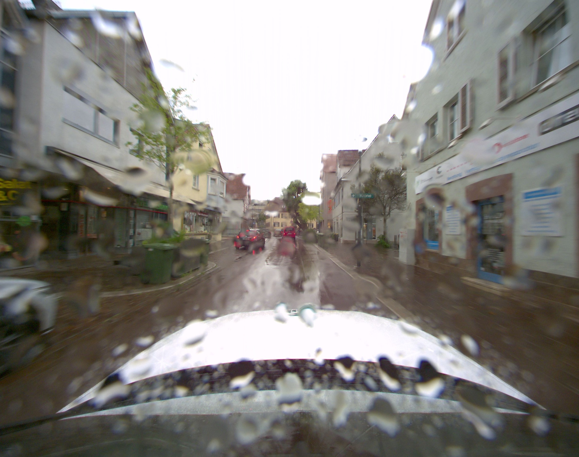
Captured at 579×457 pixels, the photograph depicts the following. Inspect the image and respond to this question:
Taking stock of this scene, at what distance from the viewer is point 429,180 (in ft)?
25.8

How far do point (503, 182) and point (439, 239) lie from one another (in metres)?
2.79

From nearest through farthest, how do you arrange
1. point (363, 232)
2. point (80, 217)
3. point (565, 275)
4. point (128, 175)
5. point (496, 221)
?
point (565, 275), point (496, 221), point (80, 217), point (128, 175), point (363, 232)

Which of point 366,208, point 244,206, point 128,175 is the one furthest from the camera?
point 244,206

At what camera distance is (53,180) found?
8.26 meters

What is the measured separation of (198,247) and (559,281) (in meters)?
9.04

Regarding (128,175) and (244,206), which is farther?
(244,206)

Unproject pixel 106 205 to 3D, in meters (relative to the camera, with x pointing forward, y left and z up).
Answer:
(10.02, 8.65, 0.97)

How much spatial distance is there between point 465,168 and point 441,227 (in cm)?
200

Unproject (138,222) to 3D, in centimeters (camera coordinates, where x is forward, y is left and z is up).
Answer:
(1155, 826, 24)

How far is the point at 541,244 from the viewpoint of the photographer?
13.3 ft

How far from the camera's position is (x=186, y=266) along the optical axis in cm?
711

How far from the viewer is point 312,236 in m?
24.7

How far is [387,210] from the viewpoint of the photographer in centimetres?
1771

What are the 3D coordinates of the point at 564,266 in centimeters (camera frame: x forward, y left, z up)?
(368, -461, -66)

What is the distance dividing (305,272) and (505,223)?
17.5 ft

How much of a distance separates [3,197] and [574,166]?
1317 cm

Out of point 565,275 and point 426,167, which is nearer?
point 565,275

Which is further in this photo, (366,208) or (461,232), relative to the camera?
(366,208)

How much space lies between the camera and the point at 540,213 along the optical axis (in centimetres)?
408

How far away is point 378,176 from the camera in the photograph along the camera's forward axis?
1697 centimetres

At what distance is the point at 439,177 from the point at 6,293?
9.61 meters

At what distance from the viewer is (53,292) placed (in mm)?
2784
